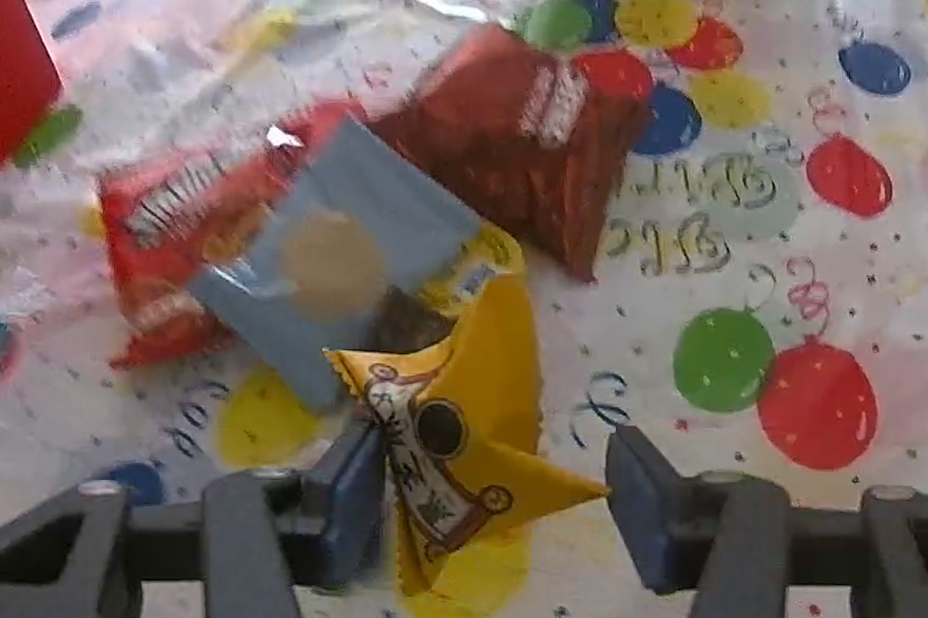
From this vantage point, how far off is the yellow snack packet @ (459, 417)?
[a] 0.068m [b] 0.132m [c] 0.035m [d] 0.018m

[b] 0.132m

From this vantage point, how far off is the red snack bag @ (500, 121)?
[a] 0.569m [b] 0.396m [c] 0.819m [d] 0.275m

[d] 0.275m

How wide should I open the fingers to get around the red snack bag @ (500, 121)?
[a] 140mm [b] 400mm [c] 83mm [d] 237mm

[c] 83mm

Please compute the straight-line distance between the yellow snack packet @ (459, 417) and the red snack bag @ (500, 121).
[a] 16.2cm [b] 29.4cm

[a] 16.2cm

